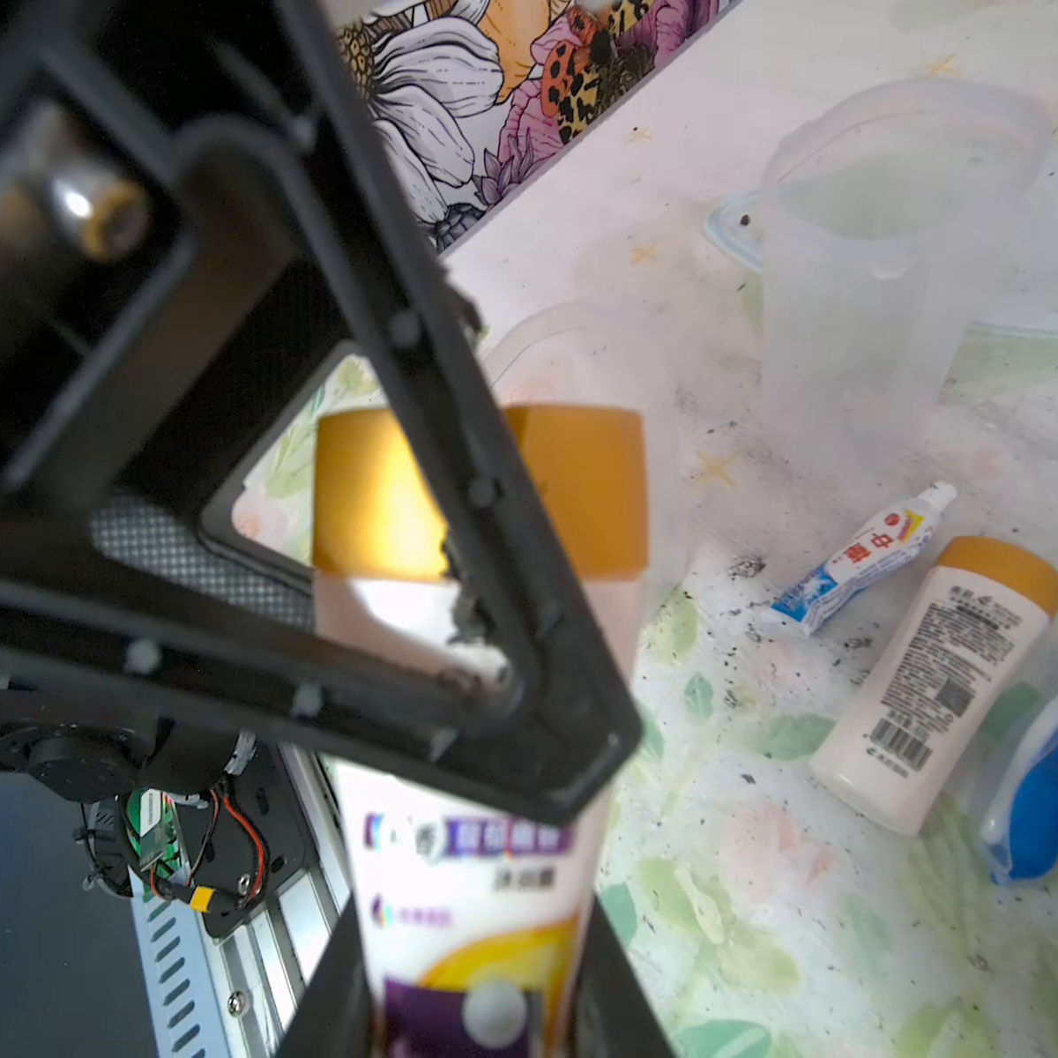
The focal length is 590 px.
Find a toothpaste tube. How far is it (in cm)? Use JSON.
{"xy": [889, 541], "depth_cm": 26.7}
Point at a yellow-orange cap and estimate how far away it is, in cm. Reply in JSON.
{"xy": [1006, 563], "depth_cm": 23.4}
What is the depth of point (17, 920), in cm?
37.0
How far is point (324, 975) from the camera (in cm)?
7.1
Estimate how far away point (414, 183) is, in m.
0.54
